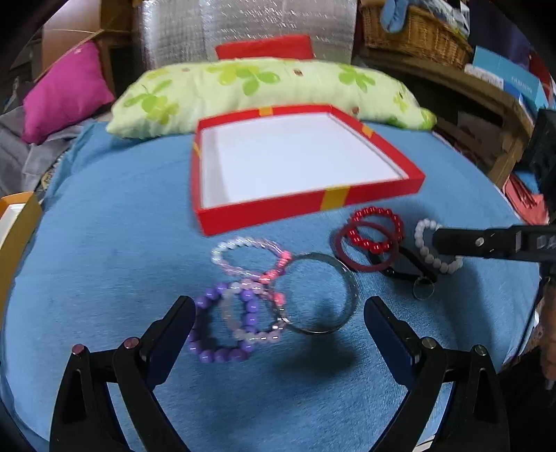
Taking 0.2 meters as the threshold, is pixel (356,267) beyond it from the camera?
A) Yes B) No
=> B
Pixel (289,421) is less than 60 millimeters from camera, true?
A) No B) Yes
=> A
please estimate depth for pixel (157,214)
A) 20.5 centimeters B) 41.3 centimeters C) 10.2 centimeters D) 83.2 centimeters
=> A
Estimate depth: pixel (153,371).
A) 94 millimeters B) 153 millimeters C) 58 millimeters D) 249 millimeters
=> C
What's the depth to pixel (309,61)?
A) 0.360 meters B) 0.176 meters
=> A
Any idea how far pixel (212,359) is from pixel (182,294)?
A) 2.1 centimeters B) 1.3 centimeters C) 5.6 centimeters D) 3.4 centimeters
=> C
